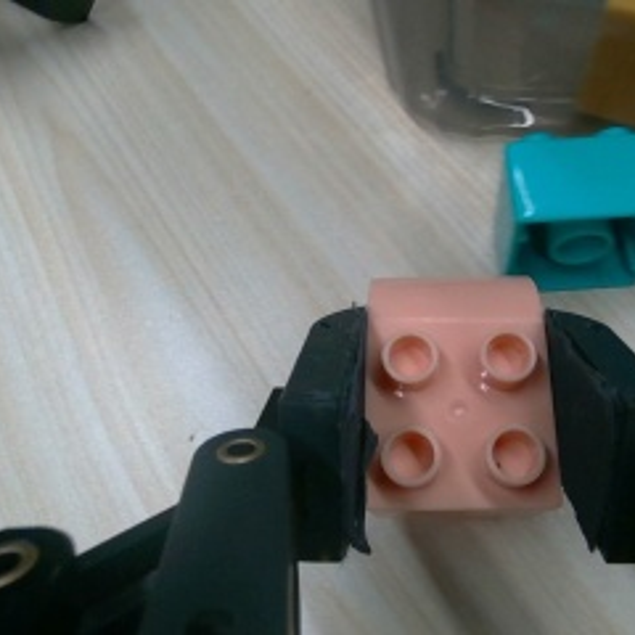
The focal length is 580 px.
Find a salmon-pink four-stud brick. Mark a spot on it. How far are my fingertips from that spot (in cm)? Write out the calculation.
Where the fingertips would meet: pixel (451, 350), depth ~ 11.2 cm
Salmon-pink four-stud brick: pixel (456, 358), depth ~ 8.5 cm
Ahead = object depth - fingertip depth = 8.5 - 11.2 = -2.7 cm
Right of the fingertips ~ -0.1 cm
Down from the fingertips ~ 0.0 cm
Distance = sqrt(ahead**2 + right**2 + down**2) = sqrt((-2.7)**2 + (-0.1)**2 + 0.0**2) = 2.7 cm
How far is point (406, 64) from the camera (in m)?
0.168
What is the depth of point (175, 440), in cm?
12.8
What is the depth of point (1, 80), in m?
0.177
